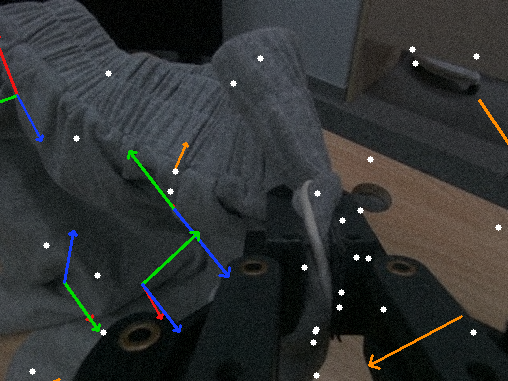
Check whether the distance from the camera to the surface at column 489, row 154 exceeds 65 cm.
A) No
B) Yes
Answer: B)
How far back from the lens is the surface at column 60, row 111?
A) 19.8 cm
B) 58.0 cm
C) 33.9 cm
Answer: A)
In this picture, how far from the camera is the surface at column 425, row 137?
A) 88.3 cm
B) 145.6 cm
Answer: B)
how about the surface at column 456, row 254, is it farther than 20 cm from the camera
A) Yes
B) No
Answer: A)
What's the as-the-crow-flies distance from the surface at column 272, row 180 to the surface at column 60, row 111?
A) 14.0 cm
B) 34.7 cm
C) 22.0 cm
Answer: A)
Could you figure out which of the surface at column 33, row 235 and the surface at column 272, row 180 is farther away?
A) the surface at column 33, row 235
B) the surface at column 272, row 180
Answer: A)
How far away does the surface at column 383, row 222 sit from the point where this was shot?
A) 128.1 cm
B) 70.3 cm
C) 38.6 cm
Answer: C)
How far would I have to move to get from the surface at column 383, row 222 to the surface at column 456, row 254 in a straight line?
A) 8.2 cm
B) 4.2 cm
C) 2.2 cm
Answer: A)
